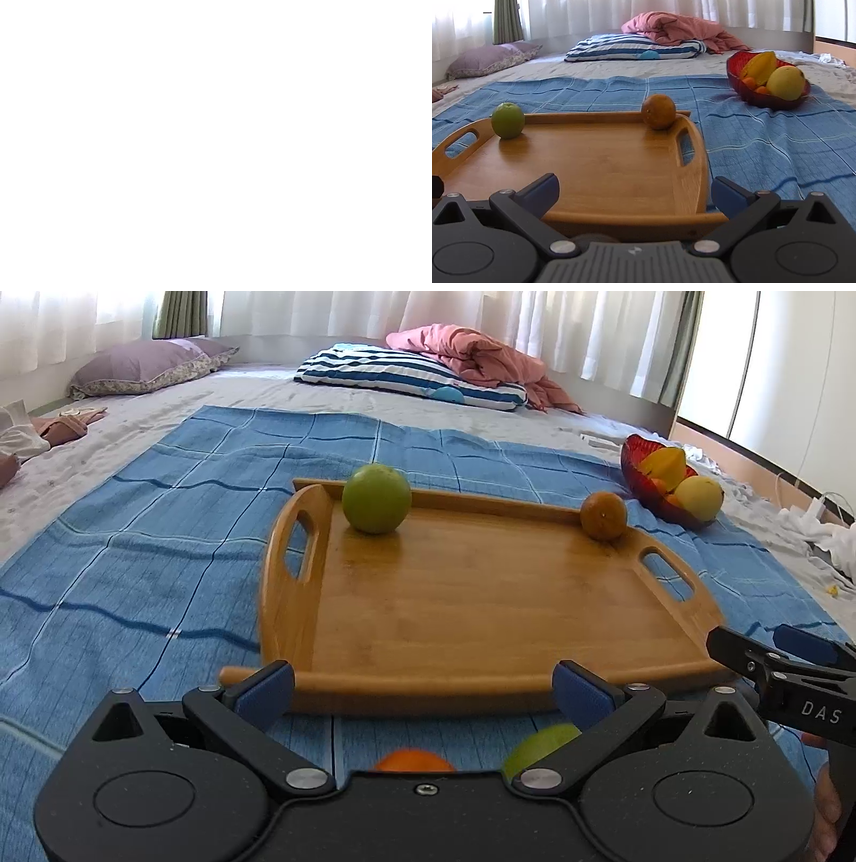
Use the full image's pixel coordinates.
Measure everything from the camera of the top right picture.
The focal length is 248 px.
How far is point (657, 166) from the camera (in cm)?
28.1
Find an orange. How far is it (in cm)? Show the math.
Position in the image: (658, 116)
Endpoints: (658, 93), (658, 130)
Apparent size = 130 - 93 = 37 px
True size ≈ 5.4 cm
Depth = focal length * true size / apparent size = 248 * 5.4 / 37 = 36.2 cm
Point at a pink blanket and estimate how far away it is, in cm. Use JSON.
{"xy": [682, 33], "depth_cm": 114.2}
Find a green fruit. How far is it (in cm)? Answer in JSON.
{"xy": [507, 120], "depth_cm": 35.1}
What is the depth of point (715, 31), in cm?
137.7
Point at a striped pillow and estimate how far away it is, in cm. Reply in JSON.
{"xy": [635, 51], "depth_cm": 115.3}
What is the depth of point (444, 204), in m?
0.07
